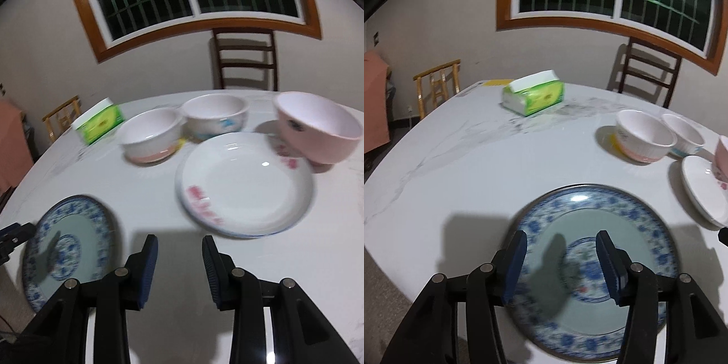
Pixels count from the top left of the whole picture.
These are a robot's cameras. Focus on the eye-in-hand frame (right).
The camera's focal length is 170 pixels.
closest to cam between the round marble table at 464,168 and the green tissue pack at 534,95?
round marble table
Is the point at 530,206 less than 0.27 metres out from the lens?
Yes
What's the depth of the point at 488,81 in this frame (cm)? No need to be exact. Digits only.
61
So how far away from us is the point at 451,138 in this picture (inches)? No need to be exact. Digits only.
13
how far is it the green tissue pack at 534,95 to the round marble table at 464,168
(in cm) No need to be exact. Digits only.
22
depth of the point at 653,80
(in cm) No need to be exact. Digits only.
74
